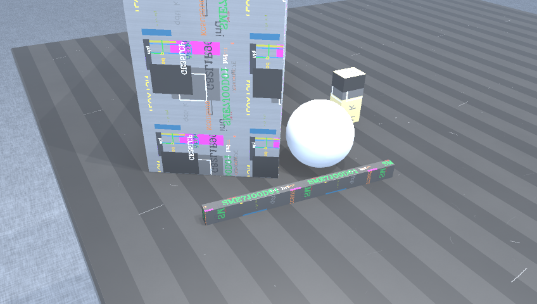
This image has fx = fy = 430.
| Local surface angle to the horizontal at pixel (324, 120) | 37° |
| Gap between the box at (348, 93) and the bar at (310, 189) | 82 mm |
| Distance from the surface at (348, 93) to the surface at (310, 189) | 128 mm |
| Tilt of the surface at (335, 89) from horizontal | 90° |
